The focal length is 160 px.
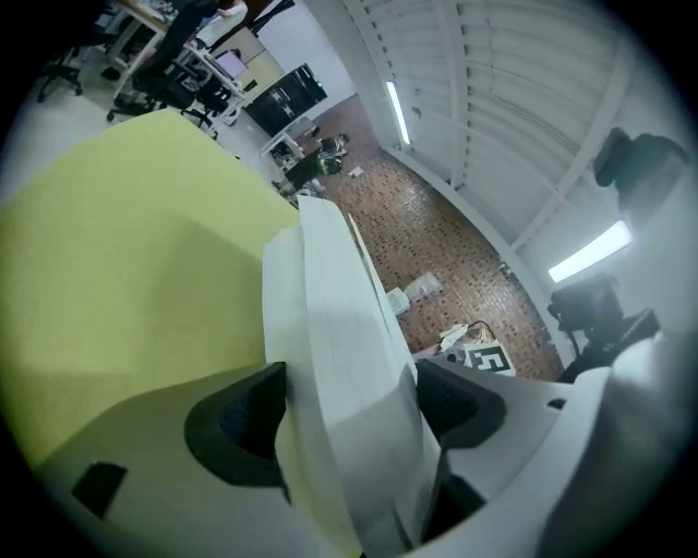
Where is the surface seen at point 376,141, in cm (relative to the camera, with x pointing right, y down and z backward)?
(60.3, -383.4, -363.2)

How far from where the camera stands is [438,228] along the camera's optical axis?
2533mm

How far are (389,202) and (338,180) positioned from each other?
1623 mm

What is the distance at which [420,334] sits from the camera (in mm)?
2296

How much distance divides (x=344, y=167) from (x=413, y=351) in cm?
446.6

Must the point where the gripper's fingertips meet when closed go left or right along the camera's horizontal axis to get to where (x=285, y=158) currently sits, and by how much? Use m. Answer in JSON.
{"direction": "left", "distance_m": 2.101}

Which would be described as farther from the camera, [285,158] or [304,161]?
[285,158]

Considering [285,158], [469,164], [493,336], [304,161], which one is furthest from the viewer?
[285,158]

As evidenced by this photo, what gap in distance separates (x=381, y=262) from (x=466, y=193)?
83.42 inches

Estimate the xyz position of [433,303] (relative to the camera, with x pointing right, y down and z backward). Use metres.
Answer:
(1.177, 0.304, -2.318)

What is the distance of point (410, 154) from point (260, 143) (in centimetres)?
417.0

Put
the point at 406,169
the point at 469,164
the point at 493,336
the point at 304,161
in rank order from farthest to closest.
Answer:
the point at 406,169
the point at 304,161
the point at 469,164
the point at 493,336

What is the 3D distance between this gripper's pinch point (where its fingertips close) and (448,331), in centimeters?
209.5

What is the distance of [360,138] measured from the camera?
12.864ft

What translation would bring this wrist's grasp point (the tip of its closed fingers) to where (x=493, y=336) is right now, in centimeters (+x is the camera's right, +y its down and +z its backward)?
(163.9, 57.6, -146.3)

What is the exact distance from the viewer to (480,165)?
1799mm

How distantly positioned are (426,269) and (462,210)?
1262 millimetres

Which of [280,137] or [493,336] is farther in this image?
[280,137]

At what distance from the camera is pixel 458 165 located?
6.954 ft

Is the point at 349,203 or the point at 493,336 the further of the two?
the point at 349,203

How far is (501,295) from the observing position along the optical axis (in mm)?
1935

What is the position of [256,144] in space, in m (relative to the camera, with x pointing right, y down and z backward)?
(-2.542, -3.632, -3.195)

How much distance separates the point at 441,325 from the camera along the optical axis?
2.206 m

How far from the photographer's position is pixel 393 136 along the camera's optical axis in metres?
3.004

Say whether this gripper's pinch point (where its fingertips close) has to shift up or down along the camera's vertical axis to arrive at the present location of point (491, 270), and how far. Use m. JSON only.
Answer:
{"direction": "up", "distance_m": 0.239}

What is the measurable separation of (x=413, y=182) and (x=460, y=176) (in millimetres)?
917

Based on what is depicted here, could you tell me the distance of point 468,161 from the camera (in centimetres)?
198.7
